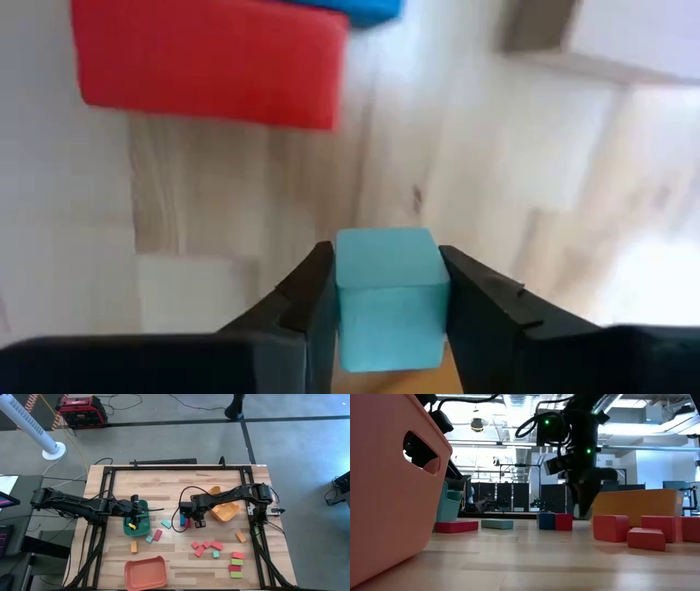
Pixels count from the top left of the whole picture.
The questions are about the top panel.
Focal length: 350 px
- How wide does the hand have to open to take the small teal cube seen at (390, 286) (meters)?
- 0.028m
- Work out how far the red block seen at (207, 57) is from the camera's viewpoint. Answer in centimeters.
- 8.3cm
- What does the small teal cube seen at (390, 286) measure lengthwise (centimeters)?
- 3.9cm
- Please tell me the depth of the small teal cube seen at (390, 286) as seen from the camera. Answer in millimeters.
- 85mm
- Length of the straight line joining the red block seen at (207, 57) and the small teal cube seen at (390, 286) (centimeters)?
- 7.0cm
